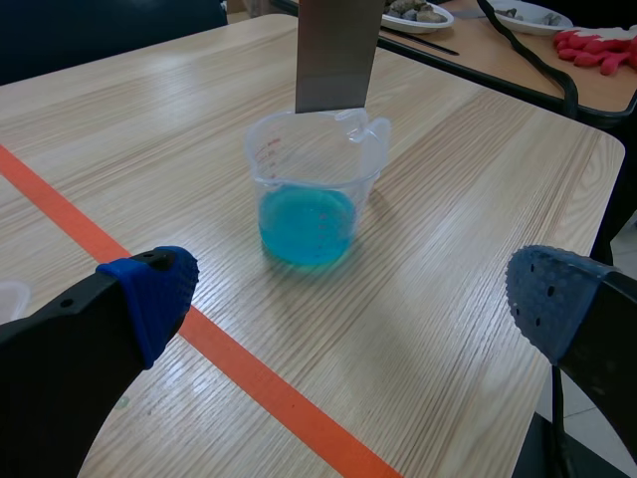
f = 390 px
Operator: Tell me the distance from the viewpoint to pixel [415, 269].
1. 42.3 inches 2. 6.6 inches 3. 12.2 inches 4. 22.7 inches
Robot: 3.
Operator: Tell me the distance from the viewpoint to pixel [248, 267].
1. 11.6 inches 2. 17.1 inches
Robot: 1.
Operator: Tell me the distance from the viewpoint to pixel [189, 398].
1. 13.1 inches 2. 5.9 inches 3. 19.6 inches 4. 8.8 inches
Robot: 4.
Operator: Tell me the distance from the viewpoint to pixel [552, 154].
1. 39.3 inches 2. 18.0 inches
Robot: 2.
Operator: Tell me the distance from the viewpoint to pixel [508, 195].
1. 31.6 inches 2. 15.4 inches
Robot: 2.
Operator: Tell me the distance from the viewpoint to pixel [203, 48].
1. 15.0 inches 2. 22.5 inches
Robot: 2.
